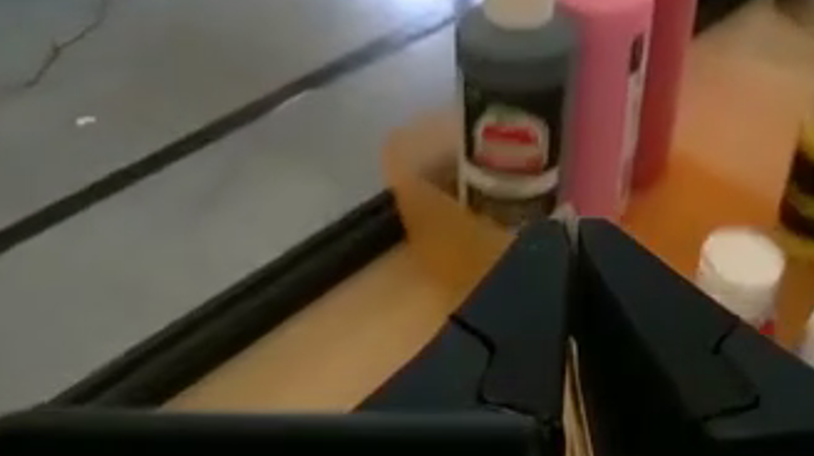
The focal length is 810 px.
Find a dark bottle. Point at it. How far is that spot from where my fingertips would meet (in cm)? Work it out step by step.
Where the fingertips would meet: pixel (563, 255), depth ≈ 11.0 cm
Dark bottle: pixel (512, 35), depth ≈ 30.6 cm
Forward = object depth − fingertip depth = 30.6 − 11.0 = 19.6 cm
Right of the fingertips ≈ -0.1 cm
Down from the fingertips ≈ -4.9 cm
Total distance = √(forward² + right² + down²) = √(19.6² + (-0.1)² + (-4.9)²) = 20.2 cm
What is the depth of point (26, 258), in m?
1.564
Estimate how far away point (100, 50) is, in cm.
219.6
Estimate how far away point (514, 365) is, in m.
0.065
